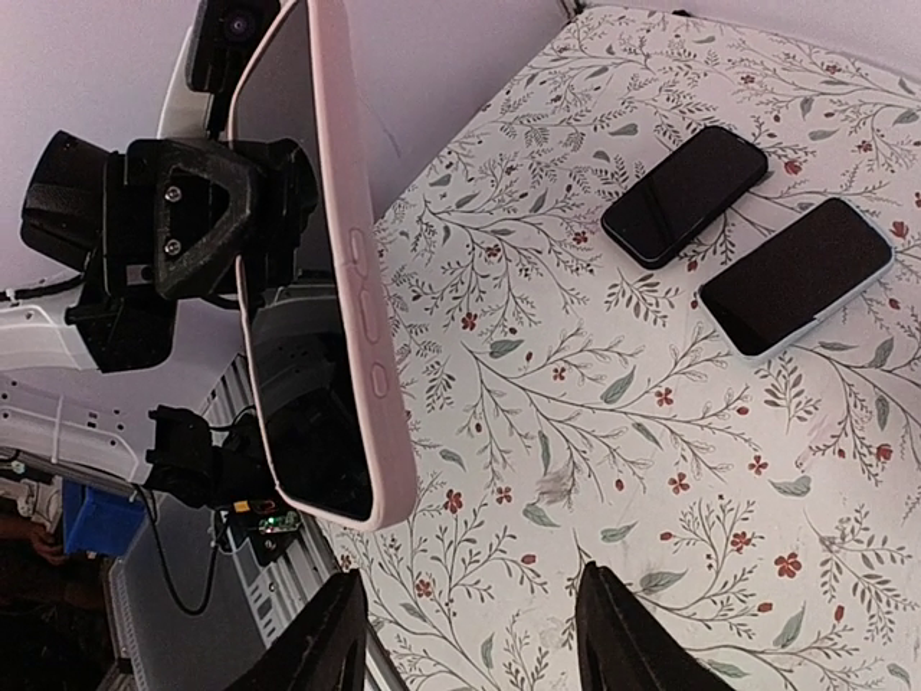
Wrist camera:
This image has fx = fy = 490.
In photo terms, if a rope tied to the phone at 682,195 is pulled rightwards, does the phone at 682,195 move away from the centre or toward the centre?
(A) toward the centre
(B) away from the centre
(B)
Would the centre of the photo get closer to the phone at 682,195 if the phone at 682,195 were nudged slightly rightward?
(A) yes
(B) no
(B)
